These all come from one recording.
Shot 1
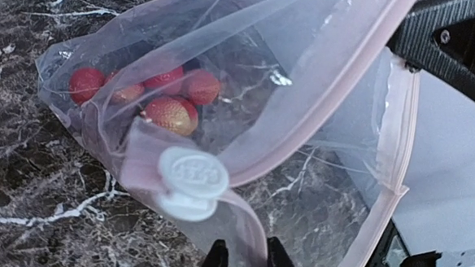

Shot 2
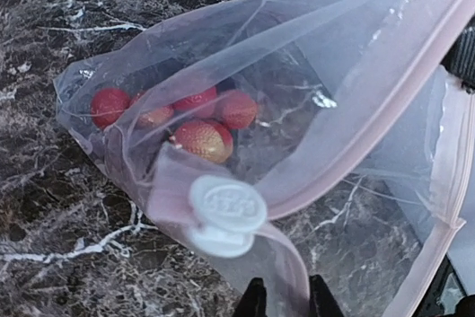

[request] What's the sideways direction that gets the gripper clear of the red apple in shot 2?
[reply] right
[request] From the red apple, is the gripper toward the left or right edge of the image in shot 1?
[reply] right
